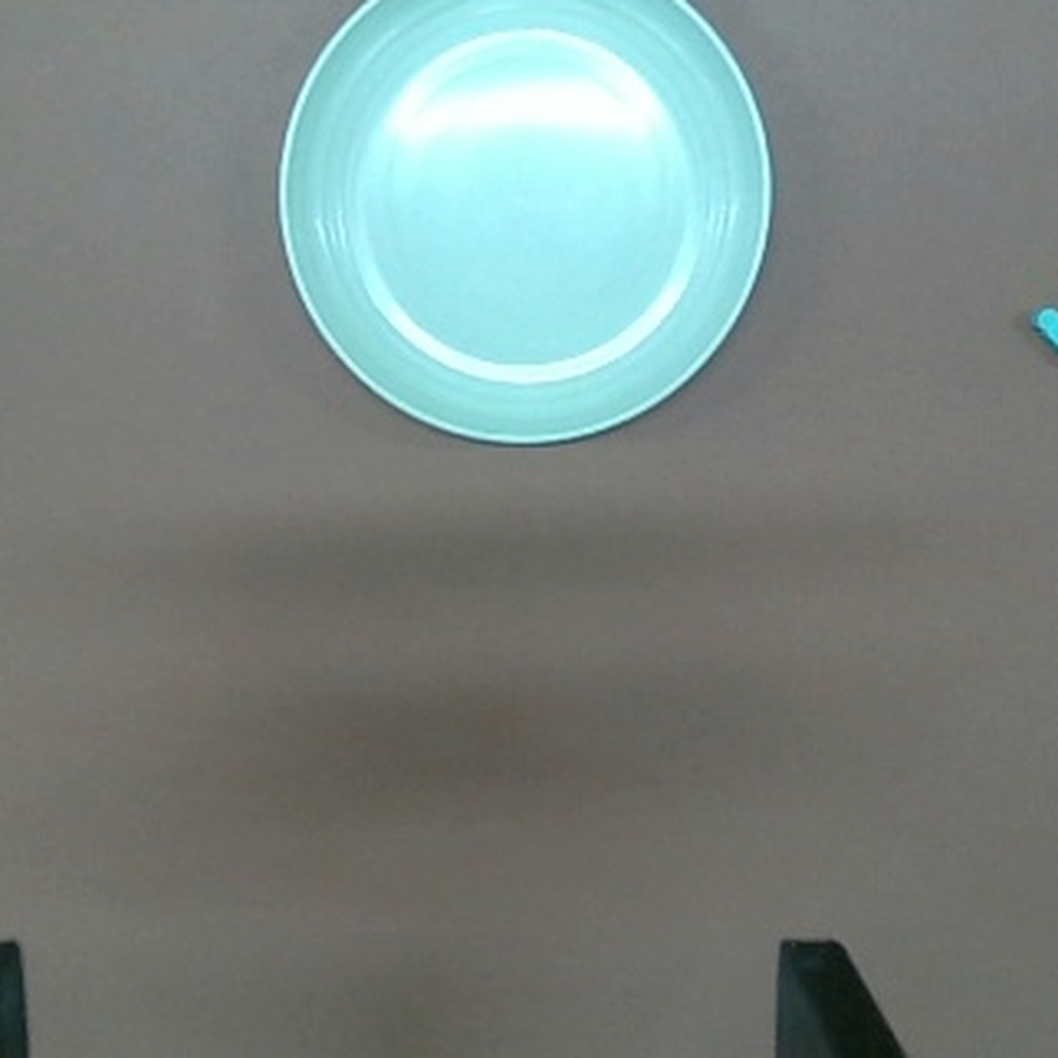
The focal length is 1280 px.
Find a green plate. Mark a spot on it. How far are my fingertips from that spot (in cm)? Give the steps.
Where the fingertips would meet: pixel (406, 968), depth ≈ 16.4 cm
Green plate: pixel (524, 175), depth ≈ 52.9 cm
Forward = object depth - fingertip depth = 52.9 - 16.4 = 36.5 cm
Right of the fingertips ≈ 2.6 cm
Down from the fingertips ≈ -19.2 cm
Straight-line distance = sqrt(forward^2 + right^2 + down^2) = sqrt(36.5^2 + 2.6^2 + (-19.2)^2) = 41.3 cm
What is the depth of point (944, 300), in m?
0.540
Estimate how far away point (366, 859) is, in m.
0.595
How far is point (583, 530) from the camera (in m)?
0.563
